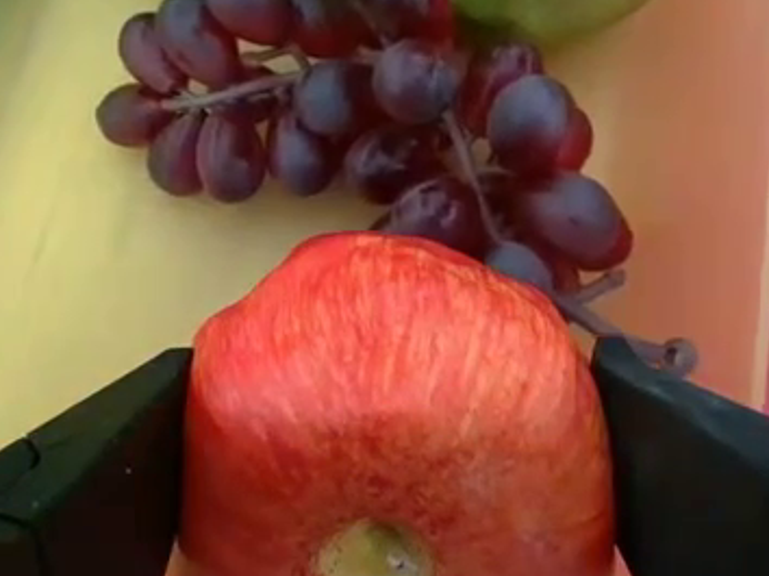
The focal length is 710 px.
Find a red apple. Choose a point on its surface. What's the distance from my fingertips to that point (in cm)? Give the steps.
Where the fingertips would meet: pixel (379, 369), depth ≈ 11.0 cm
Red apple: pixel (398, 468), depth ≈ 8.0 cm
Ahead = object depth − fingertip depth = 8.0 − 11.0 = -3.0 cm
Right of the fingertips ≈ -0.1 cm
Down from the fingertips ≈ 0.6 cm
Total distance = √(ahead² + right² + down²) = √((-3.0)² + (-0.1)² + 0.6²) = 3.1 cm
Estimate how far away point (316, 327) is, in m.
0.09
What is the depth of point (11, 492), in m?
0.06
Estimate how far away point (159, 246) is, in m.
0.16
